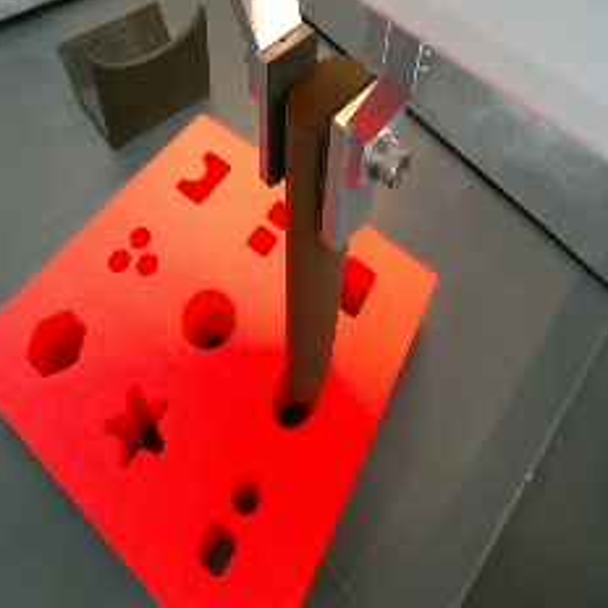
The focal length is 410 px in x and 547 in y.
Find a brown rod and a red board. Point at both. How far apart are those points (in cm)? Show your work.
Brown rod: pixel (313, 268), depth: about 16.0 cm
Red board: pixel (142, 368), depth: about 25.4 cm
Gap across the image: about 10.9 cm
Depth gap = 25.4 - 16.0 = 9.4 cm
Distance = sqrt(gap across the image^2 + depth gap^2) = sqrt(10.9^2 + 9.4^2) = 14.4 cm
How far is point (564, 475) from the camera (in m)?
0.261
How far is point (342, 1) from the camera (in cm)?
51.2
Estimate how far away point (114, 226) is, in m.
0.302
